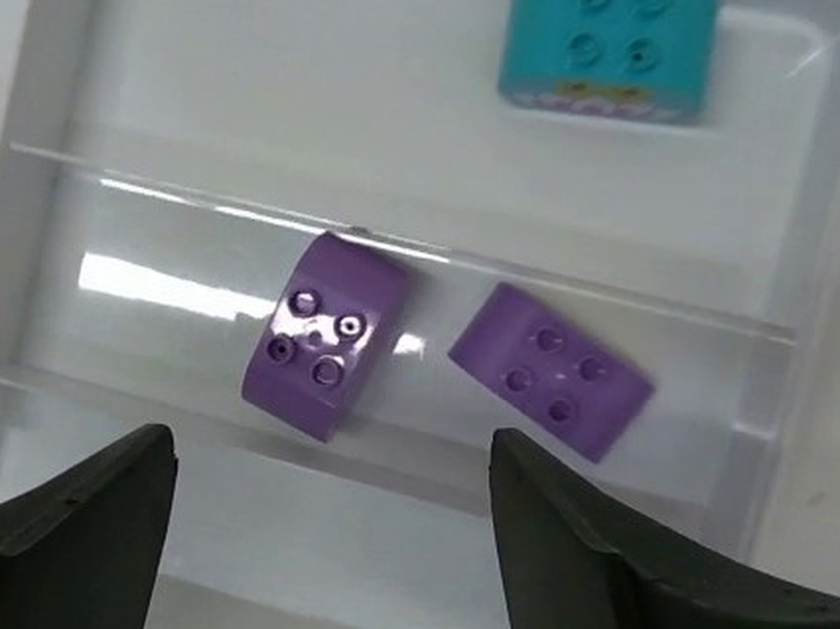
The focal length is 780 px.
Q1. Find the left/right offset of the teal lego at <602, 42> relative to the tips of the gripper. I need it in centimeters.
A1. Right: 7 centimeters

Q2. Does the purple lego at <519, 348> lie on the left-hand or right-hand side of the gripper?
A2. Right

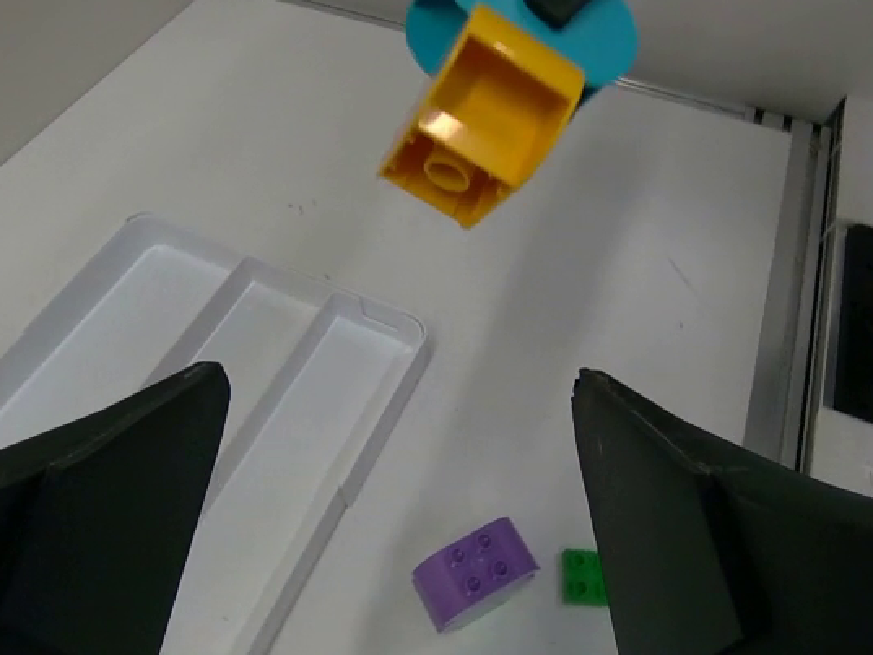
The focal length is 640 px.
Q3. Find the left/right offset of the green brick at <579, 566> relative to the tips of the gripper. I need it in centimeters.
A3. Right: 10 centimeters

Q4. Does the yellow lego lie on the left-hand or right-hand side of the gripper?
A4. Right

